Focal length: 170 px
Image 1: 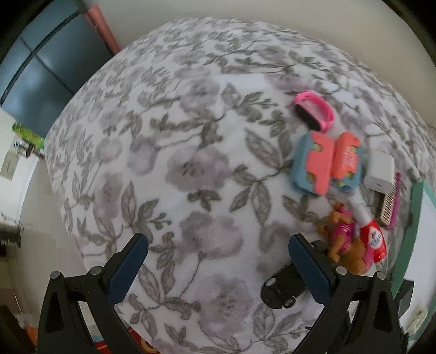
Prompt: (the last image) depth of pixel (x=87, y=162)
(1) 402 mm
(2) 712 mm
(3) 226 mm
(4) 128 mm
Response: (3)

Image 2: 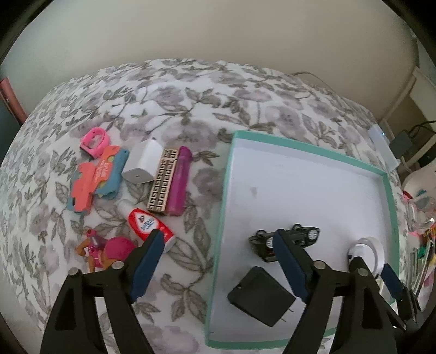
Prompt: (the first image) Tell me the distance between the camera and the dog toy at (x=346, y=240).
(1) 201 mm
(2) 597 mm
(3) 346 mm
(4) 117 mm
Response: (4)

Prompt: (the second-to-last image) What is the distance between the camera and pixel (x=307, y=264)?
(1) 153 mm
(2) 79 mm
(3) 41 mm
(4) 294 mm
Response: (2)

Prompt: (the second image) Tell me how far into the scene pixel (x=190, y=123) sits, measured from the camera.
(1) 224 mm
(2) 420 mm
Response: (1)

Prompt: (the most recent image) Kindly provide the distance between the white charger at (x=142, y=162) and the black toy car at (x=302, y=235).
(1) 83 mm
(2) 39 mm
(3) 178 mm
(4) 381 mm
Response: (3)

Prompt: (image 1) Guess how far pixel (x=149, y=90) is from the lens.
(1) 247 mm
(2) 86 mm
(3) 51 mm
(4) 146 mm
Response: (1)

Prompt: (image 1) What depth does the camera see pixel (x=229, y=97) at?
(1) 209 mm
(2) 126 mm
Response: (1)

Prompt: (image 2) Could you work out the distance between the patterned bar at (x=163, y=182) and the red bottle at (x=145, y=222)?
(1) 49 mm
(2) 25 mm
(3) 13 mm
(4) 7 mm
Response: (1)

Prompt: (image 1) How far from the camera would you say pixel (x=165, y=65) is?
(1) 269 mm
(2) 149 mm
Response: (1)

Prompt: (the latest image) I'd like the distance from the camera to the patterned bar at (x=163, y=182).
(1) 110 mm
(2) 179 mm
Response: (2)

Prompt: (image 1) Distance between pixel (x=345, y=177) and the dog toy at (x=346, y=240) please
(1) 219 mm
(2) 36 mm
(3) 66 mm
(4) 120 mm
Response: (3)

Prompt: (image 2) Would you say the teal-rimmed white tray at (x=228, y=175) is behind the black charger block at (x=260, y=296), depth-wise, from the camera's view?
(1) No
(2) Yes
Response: (2)

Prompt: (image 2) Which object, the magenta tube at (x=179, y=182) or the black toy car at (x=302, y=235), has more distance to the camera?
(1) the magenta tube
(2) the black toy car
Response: (1)

